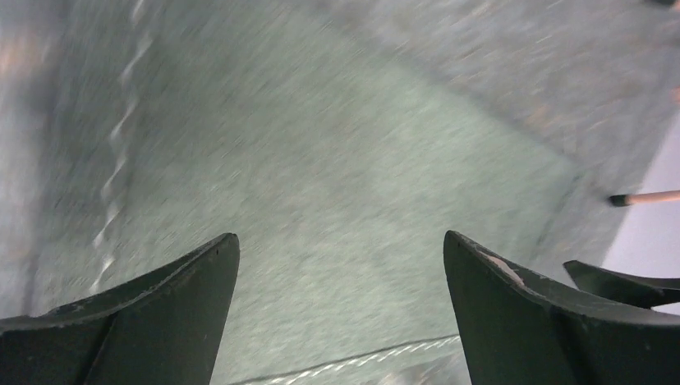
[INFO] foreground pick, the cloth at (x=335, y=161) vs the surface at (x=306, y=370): The cloth at (x=335, y=161)
